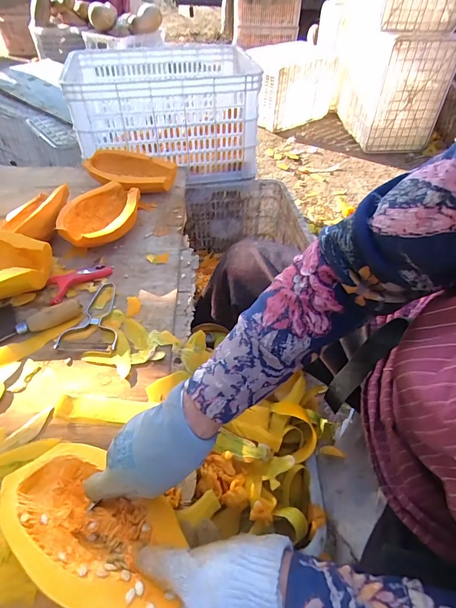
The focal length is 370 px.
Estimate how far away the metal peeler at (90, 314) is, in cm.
61.6
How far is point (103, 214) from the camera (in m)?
0.72
